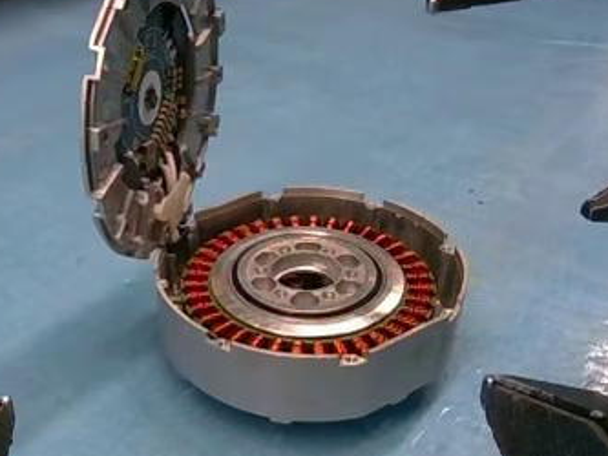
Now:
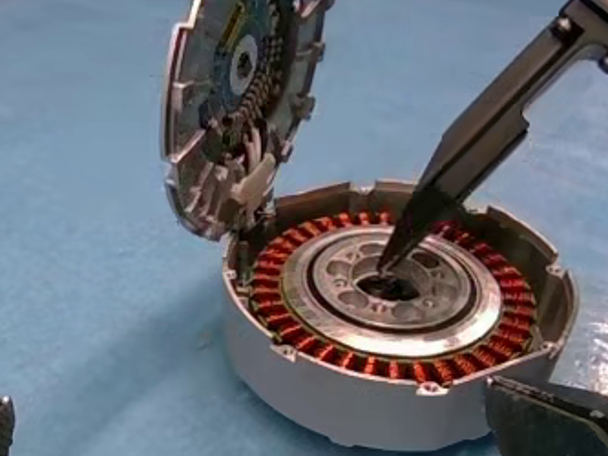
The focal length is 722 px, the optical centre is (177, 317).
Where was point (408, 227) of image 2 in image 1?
moved
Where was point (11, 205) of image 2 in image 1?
[21, 237]
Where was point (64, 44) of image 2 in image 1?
[70, 80]
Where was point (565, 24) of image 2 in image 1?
moved
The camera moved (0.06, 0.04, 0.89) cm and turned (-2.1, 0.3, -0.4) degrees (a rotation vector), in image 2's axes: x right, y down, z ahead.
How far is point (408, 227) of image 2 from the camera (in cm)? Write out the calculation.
Same point in image 1: it moved, so can't triangulate
Depth ≈ 19.9 cm
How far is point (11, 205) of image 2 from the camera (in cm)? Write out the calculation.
Same point in image 1: (21, 237)
Lens distortion: small
Corrected for the turn = (21, 237) rotated by (2.1, -0.3, 0.4) degrees = (17, 209)
Disparity in x = 17 - 11 = 6 px, too small to triangulate
Depth ≈ 30.2 cm
